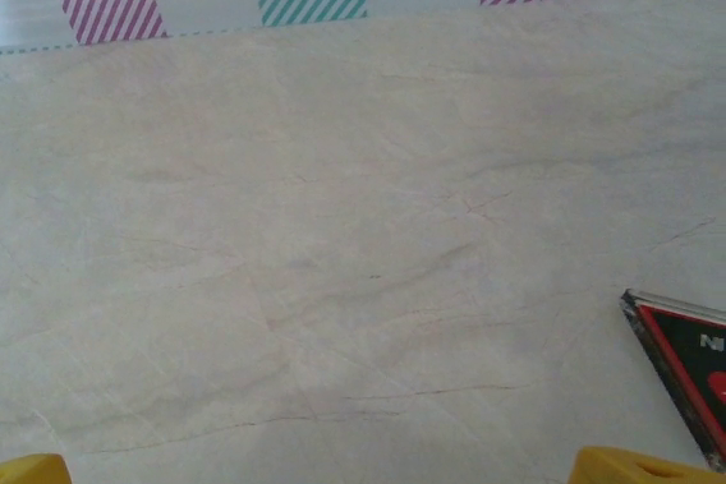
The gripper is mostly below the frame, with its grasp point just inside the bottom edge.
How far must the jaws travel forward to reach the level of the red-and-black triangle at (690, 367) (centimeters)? 7.1 cm
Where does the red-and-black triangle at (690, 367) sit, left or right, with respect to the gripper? Right
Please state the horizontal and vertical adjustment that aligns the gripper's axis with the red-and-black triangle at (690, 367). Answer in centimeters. 12.6 cm right, 2.4 cm down
